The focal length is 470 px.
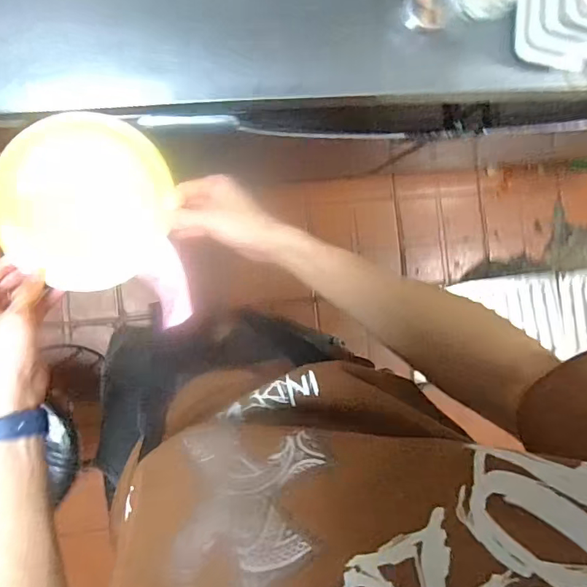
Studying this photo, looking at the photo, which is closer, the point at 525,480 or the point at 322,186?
the point at 525,480

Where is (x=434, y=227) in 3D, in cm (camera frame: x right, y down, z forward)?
(44.5, -22.5, 157.1)

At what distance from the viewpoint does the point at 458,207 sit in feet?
5.23

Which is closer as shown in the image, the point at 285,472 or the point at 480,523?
the point at 480,523

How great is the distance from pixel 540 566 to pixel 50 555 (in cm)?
35.7

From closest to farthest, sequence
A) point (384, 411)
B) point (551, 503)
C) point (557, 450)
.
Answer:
point (551, 503) → point (557, 450) → point (384, 411)

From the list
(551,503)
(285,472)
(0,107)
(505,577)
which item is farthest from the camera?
(0,107)

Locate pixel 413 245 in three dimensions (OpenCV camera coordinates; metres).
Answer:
(0.378, -0.168, 1.570)

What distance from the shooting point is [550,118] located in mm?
872

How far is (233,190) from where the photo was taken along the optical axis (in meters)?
0.47

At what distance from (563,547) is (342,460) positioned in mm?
118

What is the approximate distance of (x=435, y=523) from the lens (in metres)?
0.24

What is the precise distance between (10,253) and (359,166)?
1.21 meters

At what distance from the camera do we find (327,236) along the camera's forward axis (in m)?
1.56

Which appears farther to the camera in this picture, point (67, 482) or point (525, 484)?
point (67, 482)

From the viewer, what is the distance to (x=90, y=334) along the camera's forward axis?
1369mm

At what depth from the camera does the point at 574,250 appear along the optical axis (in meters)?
1.69

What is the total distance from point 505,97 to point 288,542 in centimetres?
81.9

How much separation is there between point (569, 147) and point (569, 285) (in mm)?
475

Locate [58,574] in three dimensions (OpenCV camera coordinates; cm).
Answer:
(-19.5, 22.6, 38.6)

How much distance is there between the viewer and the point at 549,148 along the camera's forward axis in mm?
1568

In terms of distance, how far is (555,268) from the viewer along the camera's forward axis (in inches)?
67.49

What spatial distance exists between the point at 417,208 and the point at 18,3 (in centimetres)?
122.9
